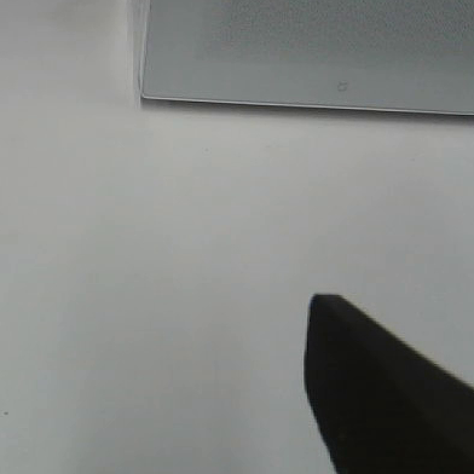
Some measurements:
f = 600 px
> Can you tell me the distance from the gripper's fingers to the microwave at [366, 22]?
43.3 centimeters
